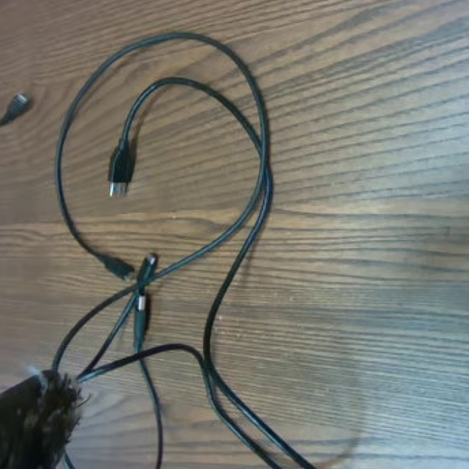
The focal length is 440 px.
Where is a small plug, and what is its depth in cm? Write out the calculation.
Location: (123, 154)
Edges: (115, 195), (126, 141)
Size in pixels = √((126 - 115)² + (195 - 141)²) = 55 px
Actual size ≈ 4.7 cm
Depth = focal length · actual size / size in pixels = 440 · 4.7 / 55 = 37.6 cm
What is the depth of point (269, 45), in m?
0.304
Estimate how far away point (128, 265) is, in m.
0.378
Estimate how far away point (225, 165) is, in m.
0.329
